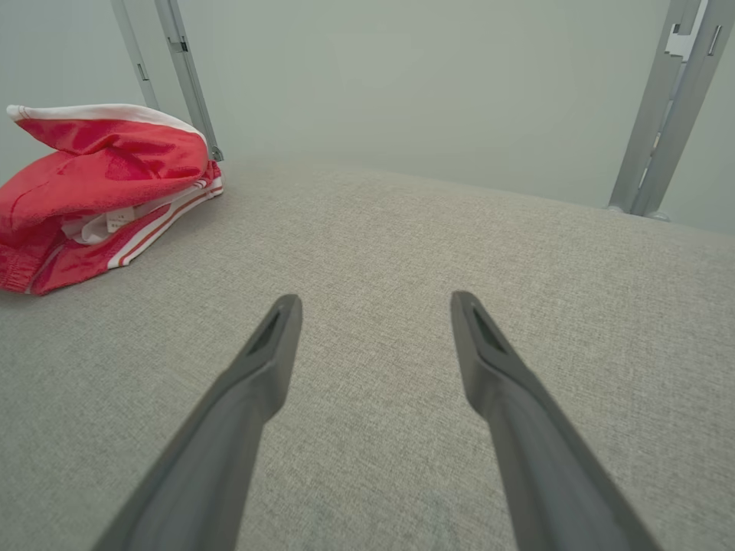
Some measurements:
Q1. Point to a grey post. Answer "skip" if you can't see it.
A1. column 668, row 114

Q2. From the camera, how far is the surface at column 218, row 315? Give it in mm.
A2. 264mm.

